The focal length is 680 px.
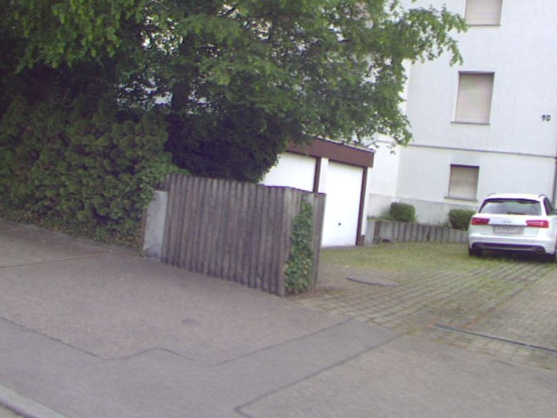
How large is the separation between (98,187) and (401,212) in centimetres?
1370

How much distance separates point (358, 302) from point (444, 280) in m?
3.14

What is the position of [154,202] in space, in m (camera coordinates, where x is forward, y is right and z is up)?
(8.96, -1.64, 0.08)

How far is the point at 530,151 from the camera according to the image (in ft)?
67.1

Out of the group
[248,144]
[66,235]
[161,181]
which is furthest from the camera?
[248,144]

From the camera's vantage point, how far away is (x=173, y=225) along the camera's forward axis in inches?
348

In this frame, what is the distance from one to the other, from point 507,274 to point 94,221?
24.5 feet

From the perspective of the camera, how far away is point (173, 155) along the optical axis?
9.64 metres

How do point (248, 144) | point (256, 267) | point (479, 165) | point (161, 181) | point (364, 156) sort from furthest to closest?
point (479, 165) → point (364, 156) → point (248, 144) → point (161, 181) → point (256, 267)

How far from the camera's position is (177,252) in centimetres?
878

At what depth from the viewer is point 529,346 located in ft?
23.6

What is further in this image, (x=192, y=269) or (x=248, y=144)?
(x=248, y=144)

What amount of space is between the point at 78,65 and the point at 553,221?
34.5 ft

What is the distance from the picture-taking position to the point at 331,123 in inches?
380

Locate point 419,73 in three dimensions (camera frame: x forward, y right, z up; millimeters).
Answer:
(22058, 4526, 4216)

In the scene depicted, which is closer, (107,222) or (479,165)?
(107,222)

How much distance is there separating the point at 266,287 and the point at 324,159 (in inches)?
350

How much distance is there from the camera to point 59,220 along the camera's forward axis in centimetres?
985

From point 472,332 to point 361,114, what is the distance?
11.4 feet

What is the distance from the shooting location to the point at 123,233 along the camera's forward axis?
9.21 m

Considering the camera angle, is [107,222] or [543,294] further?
[543,294]

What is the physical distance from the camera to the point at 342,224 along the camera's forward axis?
18270mm

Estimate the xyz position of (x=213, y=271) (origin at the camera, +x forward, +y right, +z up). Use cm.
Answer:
(844, -80, -74)
